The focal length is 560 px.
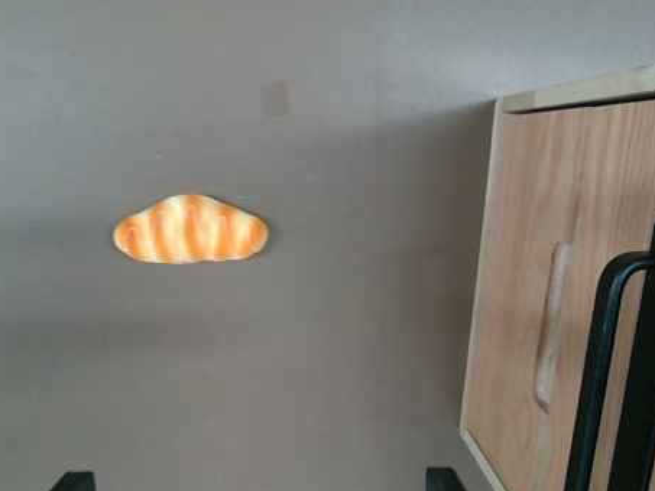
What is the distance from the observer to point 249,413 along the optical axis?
562mm

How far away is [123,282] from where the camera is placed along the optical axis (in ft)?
1.74

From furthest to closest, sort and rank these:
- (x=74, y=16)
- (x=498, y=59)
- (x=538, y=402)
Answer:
(x=498, y=59) > (x=74, y=16) > (x=538, y=402)

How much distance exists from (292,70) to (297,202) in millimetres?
119

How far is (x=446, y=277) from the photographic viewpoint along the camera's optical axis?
55.2cm

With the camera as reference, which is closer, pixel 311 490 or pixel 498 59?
pixel 498 59

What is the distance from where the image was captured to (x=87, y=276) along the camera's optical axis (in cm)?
52.5

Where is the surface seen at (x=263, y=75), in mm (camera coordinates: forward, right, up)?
(508, -58, 152)

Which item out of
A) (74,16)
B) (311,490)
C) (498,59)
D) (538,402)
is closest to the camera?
(538,402)

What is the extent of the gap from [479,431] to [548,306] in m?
0.18

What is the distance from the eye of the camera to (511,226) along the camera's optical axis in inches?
19.14

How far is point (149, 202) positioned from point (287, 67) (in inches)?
6.96

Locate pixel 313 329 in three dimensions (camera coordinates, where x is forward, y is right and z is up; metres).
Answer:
(0.551, -0.015, -0.084)

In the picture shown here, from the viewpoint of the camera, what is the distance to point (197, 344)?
0.55 meters

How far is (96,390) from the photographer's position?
54.5 cm

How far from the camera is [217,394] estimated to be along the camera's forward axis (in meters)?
0.56

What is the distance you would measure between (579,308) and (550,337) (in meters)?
0.04

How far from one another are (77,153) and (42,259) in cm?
10.7

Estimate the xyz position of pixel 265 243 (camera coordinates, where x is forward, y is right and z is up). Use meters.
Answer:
(0.533, -0.060, 0.002)

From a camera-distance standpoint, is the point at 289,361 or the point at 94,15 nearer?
the point at 94,15

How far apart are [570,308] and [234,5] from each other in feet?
1.21

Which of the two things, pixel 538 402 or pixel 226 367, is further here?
pixel 226 367

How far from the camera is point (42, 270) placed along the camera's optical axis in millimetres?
521
